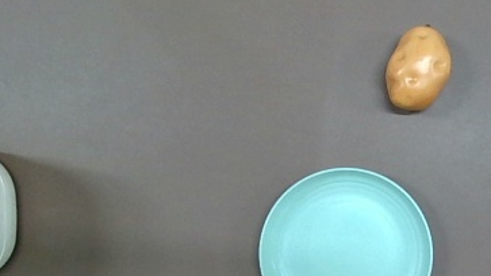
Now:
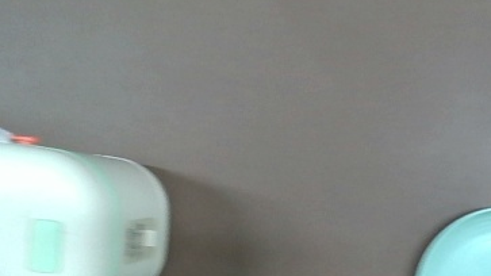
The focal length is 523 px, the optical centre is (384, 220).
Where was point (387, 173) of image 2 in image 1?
[228, 144]
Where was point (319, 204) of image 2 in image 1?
[165, 179]
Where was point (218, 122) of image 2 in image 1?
[59, 104]
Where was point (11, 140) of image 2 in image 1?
out of view
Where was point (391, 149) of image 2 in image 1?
[230, 120]
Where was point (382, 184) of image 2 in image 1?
[224, 155]
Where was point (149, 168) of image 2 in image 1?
out of view
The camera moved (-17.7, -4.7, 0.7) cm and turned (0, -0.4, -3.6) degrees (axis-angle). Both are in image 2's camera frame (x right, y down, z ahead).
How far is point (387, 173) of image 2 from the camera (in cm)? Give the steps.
In image 1: (228, 144)
Lens distortion: small
Corrected for the turn = (228, 144) rotated by (0, 0.4, 3.6) degrees = (237, 135)
Disparity in x = 237 − 387 = -150 px
Pixels from centre = 237 − 384 = -147 px
Depth = (focal length × move right − pixels from centre × move ahead) ÷ disparity = (523 × (-17.7) − (-147) × 0.7) ÷ (-150) = (-9257.1 − (-102.9)) ÷ (-150) = -9154.2 ÷ (-150) = 61.0 cm
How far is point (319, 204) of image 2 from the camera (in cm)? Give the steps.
In image 1: (165, 179)
Lens distortion: small
Corrected for the turn = (165, 179) rotated by (0, 0.4, 3.6) degrees = (172, 166)
Disparity in x = 172 − 319 = -147 px
Pixels from centre = 172 − 384 = -212 px
Depth = (focal length × move right − pixels from centre × move ahead) ÷ disparity = (523 × (-17.7) − (-212) × 0.7) ÷ (-147) = (-9257.1 − (-148.4)) ÷ (-147) = -9108.7 ÷ (-147) = 62.0 cm
